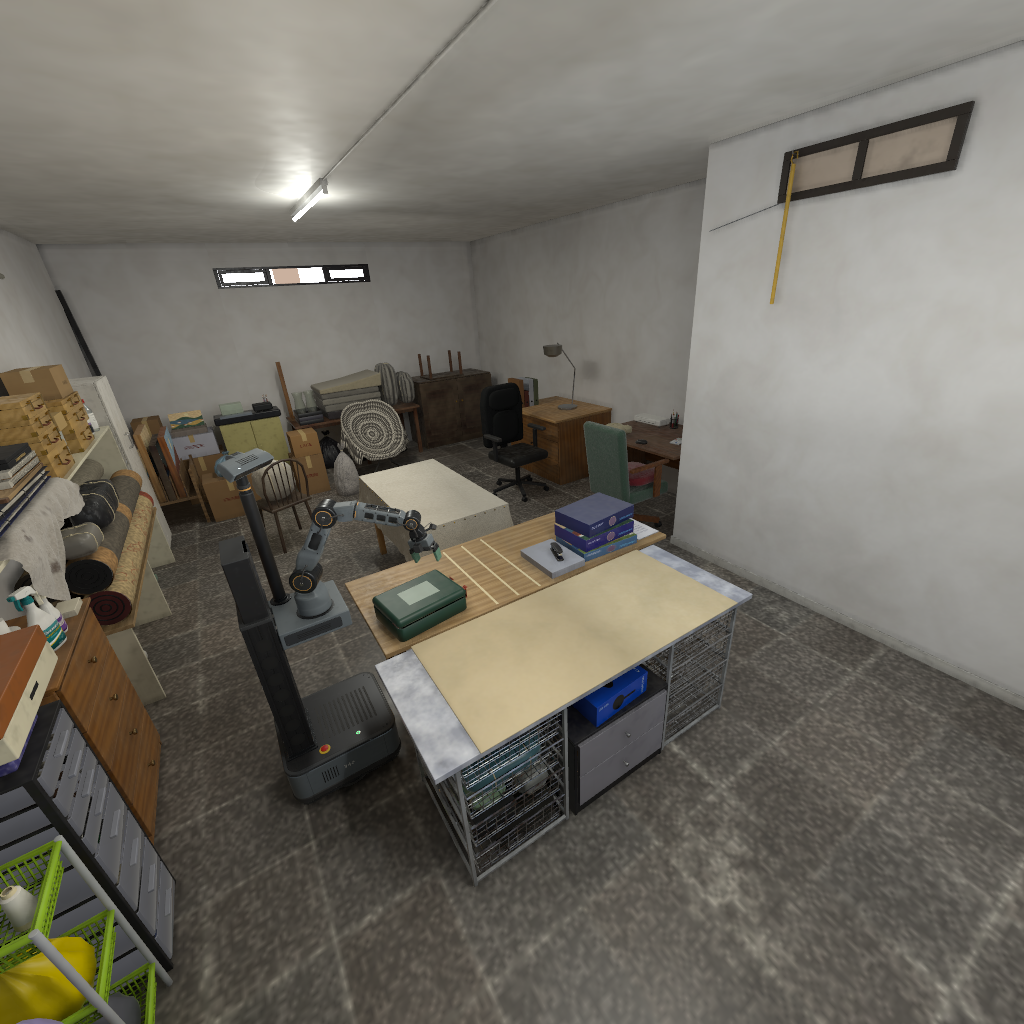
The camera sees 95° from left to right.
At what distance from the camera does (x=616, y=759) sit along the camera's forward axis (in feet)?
6.71

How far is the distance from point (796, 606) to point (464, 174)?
148.78 inches

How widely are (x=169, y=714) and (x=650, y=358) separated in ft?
16.08

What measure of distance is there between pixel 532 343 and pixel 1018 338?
5.12m

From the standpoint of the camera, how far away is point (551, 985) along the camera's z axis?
60.81 inches

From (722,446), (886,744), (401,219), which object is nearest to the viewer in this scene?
(886,744)

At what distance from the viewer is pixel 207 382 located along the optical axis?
19.601 feet

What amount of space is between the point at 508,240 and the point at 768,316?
4.53 meters

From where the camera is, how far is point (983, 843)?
6.046 ft

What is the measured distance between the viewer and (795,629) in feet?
9.92

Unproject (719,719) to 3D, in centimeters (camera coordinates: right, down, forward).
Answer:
(108.3, 108.3, 243.9)

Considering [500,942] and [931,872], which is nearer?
[500,942]

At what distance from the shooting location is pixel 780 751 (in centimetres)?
225.4

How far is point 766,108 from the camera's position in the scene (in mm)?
2376

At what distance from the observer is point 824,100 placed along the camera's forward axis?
232.1 centimetres

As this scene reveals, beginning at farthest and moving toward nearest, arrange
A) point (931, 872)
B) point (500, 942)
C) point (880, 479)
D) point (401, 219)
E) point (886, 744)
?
point (401, 219) > point (880, 479) > point (886, 744) > point (931, 872) > point (500, 942)

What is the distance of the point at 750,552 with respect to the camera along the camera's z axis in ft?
11.42

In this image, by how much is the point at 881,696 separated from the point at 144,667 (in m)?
4.11

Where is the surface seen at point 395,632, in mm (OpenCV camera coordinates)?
(-509, 527, 2043)

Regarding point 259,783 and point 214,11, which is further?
point 259,783

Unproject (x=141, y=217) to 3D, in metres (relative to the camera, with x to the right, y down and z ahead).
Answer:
(-3.100, -2.464, 3.909)

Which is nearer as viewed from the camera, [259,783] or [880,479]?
[259,783]

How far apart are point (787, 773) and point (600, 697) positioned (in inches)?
40.86
